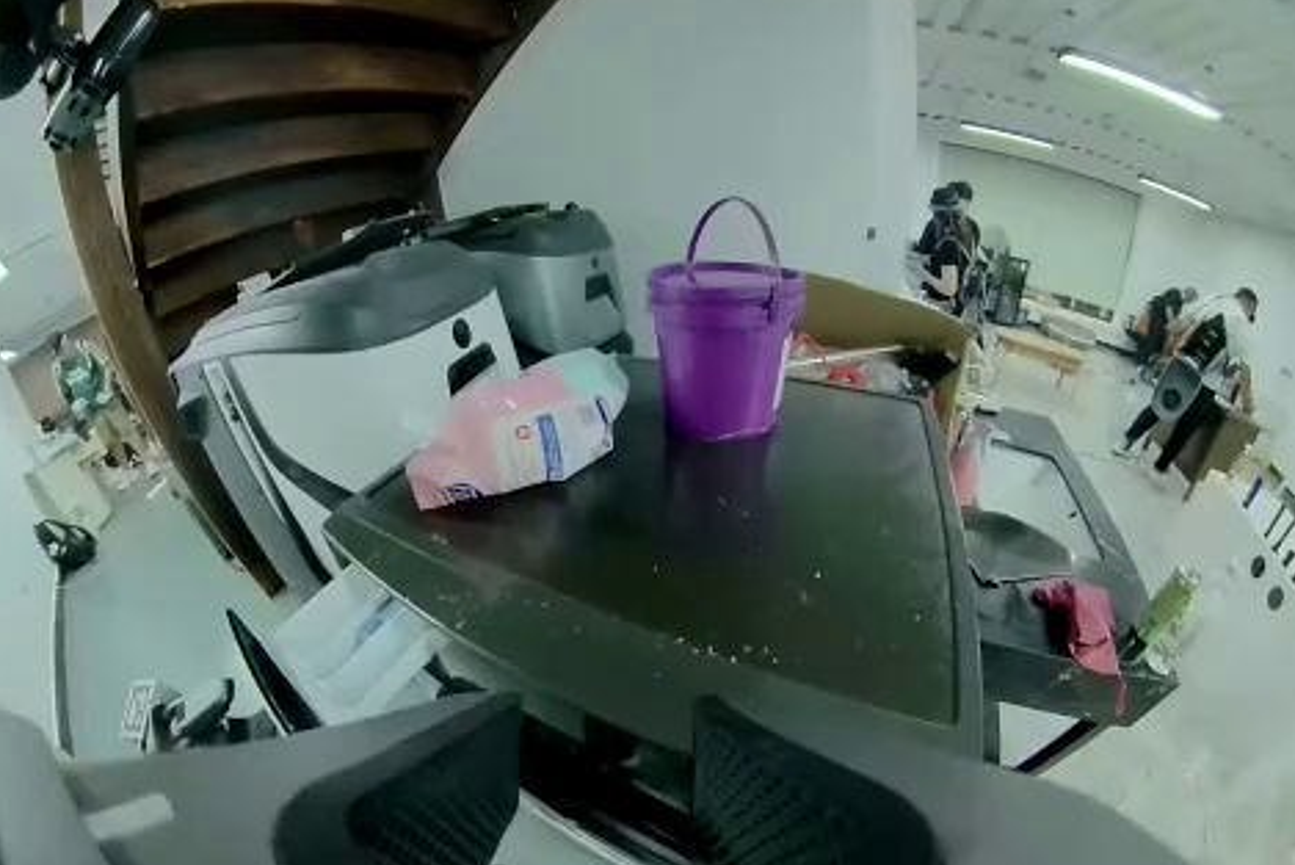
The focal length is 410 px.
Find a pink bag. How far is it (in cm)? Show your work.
Pixel: (514, 426)
Endpoints: (507, 382), (532, 487)
Span in the image = sqrt((532 - 507)**2 + (487 - 382)**2) = 108 px
True span ~ 10.2 cm
Depth = focal length * true span / span in the image = 410 * 10.2 / 108 = 38.7 cm
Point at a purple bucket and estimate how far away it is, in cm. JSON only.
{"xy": [724, 344], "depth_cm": 38.1}
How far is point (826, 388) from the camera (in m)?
0.539
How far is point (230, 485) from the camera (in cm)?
70.4
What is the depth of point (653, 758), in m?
0.238
